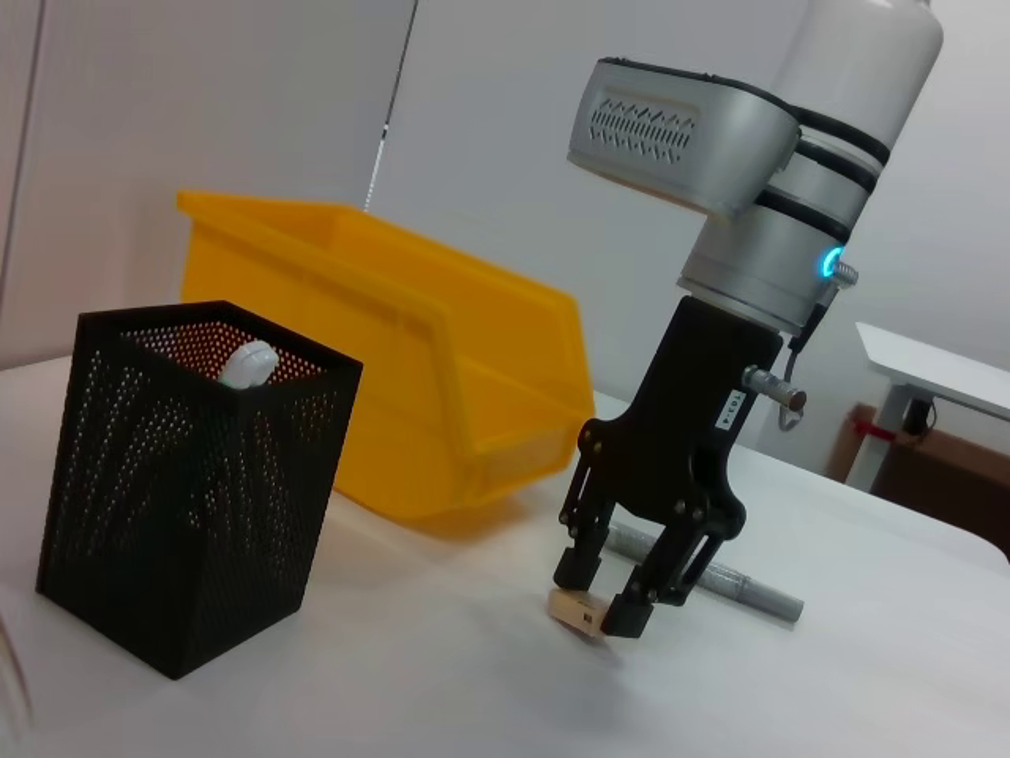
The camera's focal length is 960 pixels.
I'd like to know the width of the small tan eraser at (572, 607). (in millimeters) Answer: ~17 millimeters
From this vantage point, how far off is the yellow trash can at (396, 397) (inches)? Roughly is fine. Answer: ~19 inches
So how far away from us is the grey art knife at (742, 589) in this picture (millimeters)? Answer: ~523 millimeters
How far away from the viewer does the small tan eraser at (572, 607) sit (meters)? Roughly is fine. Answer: ~0.44 meters
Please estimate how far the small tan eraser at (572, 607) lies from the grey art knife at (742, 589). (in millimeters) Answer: ~126 millimeters
